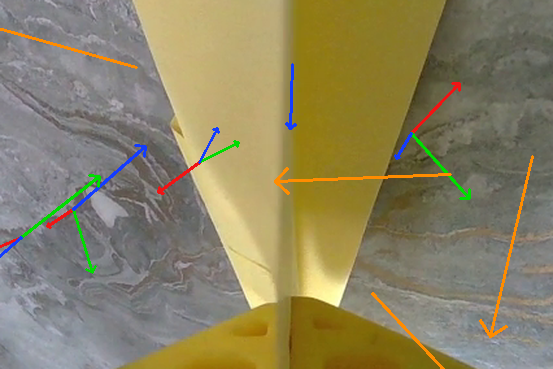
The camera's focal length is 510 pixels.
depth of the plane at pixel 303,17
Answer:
91 millimeters
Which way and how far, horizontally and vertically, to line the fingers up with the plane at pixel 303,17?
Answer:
right 2 millimeters and up 52 millimeters
